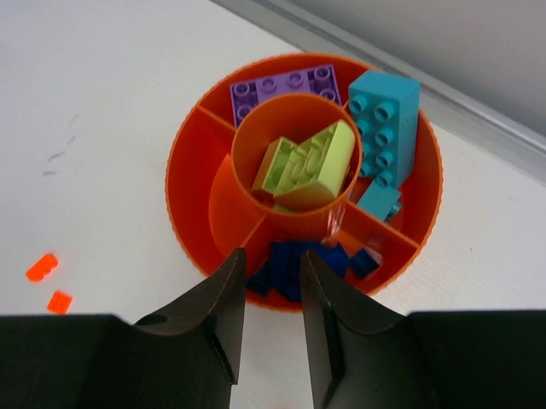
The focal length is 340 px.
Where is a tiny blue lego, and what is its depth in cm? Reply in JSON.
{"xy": [363, 264], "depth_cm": 22.1}
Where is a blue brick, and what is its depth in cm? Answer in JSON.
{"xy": [384, 100], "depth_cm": 16.9}
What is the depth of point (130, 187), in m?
0.293
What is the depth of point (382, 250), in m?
0.208
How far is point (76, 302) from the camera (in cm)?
27.3
